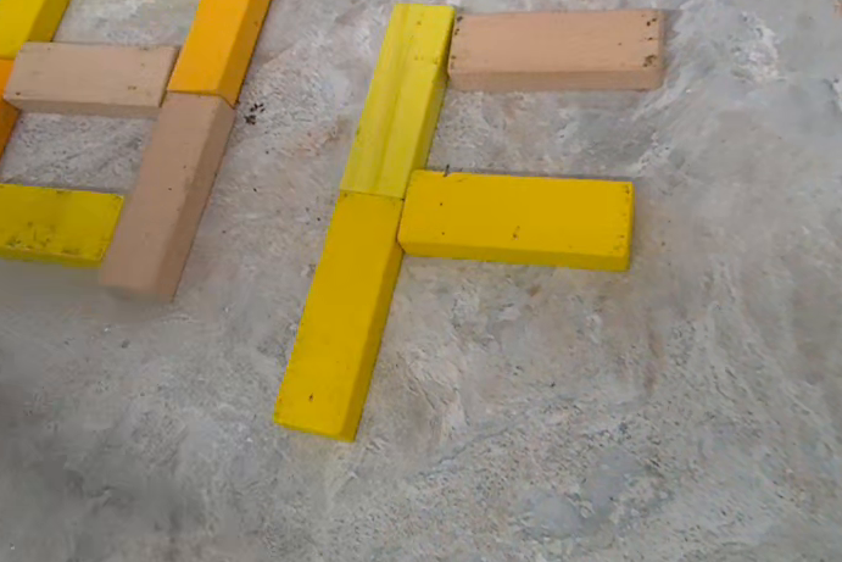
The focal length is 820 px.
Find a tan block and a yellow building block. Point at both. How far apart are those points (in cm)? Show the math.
Tan block: pixel (144, 260), depth ≈ 35.1 cm
Yellow building block: pixel (412, 67), depth ≈ 36.1 cm
Gap across the image ≈ 13.8 cm
Depth gap = 36.1 - 35.1 = 1.0 cm
Total distance = sqrt(gap across the image^2 + depth gap^2) = sqrt(13.8^2 + 1.0^2) = 13.8 cm
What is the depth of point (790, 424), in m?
0.283
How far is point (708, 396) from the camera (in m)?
0.292
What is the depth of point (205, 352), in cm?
34.5
